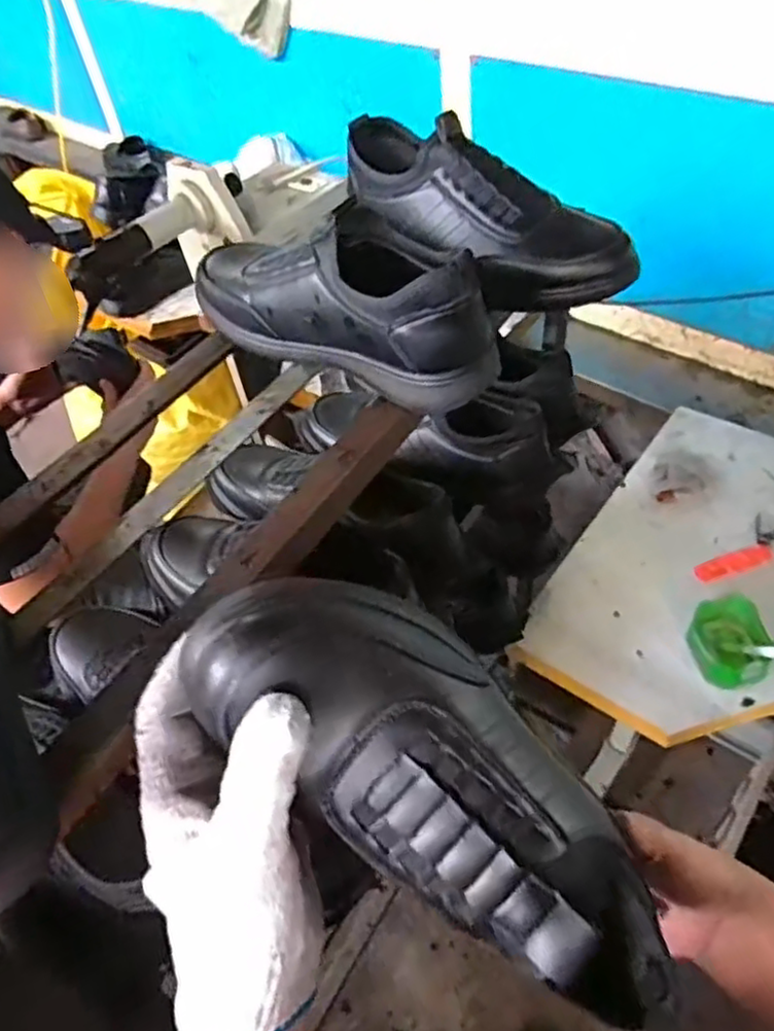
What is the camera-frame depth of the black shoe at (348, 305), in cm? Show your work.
Edge pixels: (197, 267), (500, 367)
Actual size across the line of sight ≈ 23.8 cm
Size in the image = √((500 - 197)² + (367 - 267)²) = 319 px
Focal length ≈ 690 px
Depth = focal length × actual size / size in the image = 690 × 23.8 / 319 = 51.5 cm
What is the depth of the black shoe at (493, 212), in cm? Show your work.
Edge pixels: (349, 125), (606, 299)
Actual size across the line of sight ≈ 25.9 cm
Size in the image = √((606 - 349)² + (299 - 125)²) = 310 px
Depth = focal length × actual size / size in the image = 690 × 25.9 / 310 = 57.6 cm
